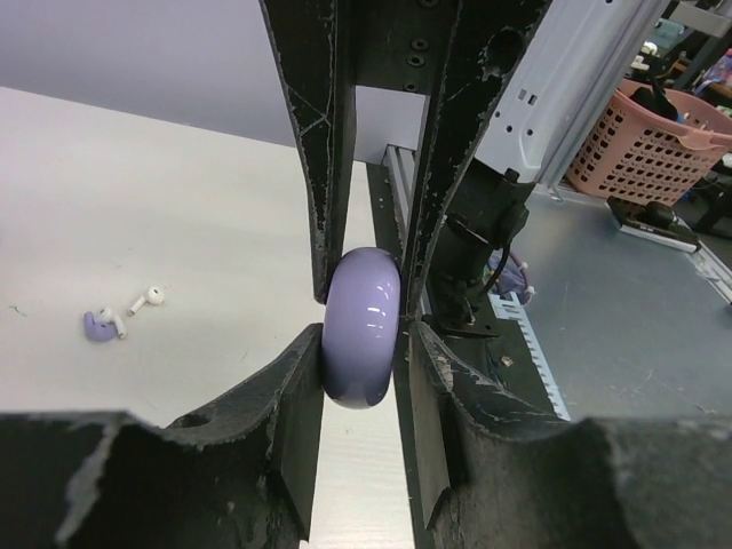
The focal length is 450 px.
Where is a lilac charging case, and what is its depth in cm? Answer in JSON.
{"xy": [361, 308], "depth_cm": 12.0}
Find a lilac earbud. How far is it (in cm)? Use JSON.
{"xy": [97, 331], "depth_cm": 34.1}
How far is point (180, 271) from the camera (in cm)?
41.9
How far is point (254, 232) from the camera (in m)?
0.491
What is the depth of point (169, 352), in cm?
35.3
